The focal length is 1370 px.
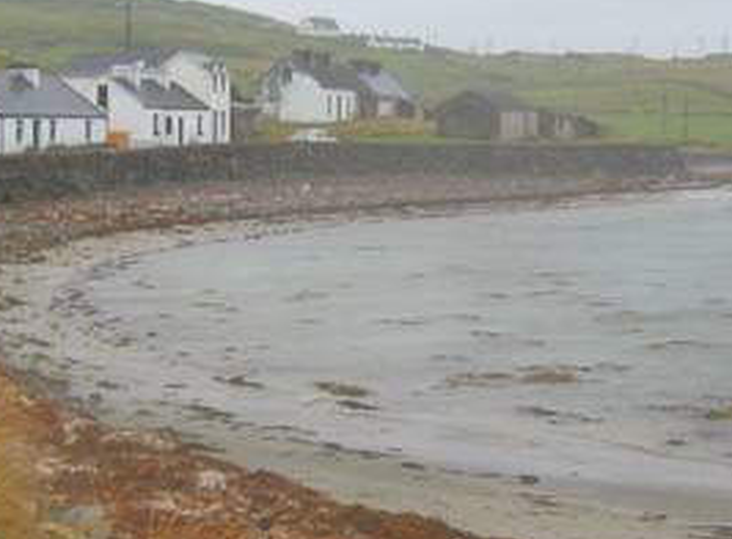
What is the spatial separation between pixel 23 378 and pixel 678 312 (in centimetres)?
1537

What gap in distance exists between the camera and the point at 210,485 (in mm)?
11664

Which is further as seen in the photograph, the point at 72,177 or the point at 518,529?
the point at 72,177

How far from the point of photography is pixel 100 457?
12.3 metres

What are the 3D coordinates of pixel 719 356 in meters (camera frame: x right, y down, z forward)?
(5.97, 1.47, 22.89)

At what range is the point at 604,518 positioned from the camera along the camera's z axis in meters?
12.2

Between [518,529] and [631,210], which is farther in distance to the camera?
[631,210]

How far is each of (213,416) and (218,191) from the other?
42672 mm

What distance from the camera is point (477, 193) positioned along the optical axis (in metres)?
69.0

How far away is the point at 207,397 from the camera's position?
1813 centimetres

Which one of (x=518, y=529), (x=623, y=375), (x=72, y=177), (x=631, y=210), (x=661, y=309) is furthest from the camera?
(x=631, y=210)

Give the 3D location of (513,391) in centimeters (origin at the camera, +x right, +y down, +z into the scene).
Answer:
(210, 174, 1944)

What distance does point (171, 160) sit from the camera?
5913 cm

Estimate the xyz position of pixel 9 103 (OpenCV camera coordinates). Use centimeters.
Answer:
(-1534, -721, 5987)

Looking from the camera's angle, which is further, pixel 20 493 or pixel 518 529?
pixel 518 529

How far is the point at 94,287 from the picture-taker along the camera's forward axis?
30.3 metres

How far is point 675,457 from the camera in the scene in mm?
15251

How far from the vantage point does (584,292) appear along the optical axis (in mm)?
31794

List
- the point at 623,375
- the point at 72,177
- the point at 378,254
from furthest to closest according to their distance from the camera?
the point at 72,177, the point at 378,254, the point at 623,375

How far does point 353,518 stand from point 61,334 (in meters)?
13.0

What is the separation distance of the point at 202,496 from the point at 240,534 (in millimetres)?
1969

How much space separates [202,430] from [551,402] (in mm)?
5250

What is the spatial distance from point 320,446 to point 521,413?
3.65 metres
